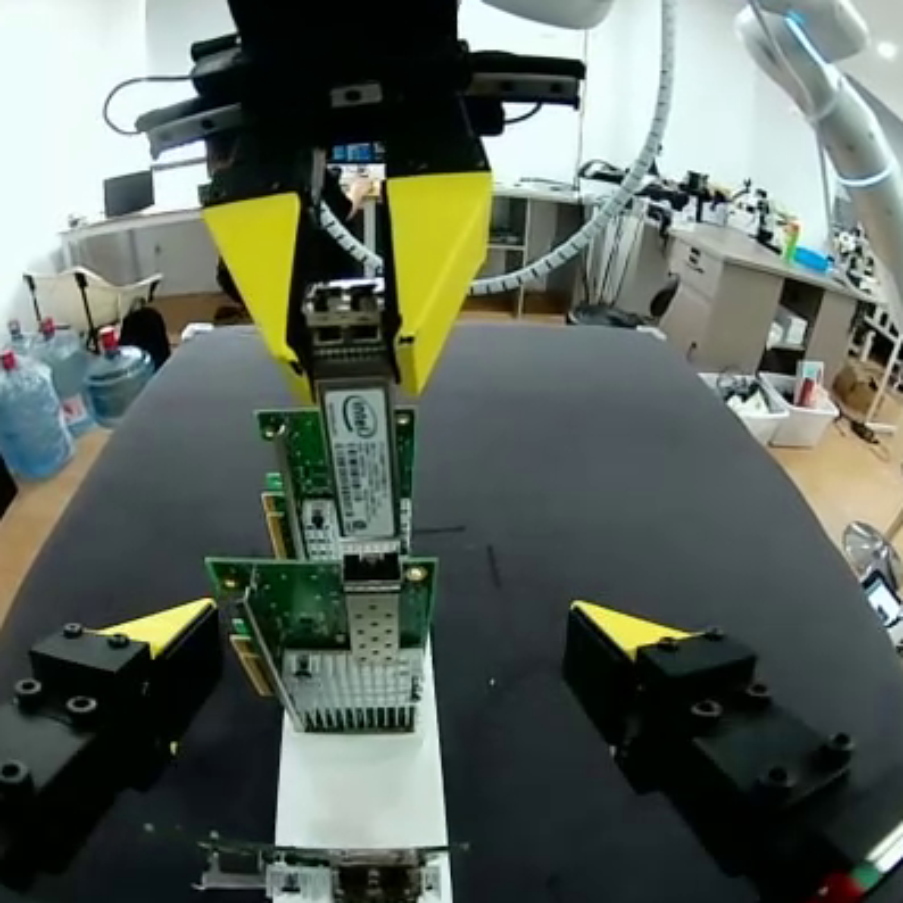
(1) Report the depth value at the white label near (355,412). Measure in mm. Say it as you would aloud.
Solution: one hundred five millimetres
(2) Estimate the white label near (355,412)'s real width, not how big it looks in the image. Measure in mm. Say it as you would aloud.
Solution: thirteen millimetres
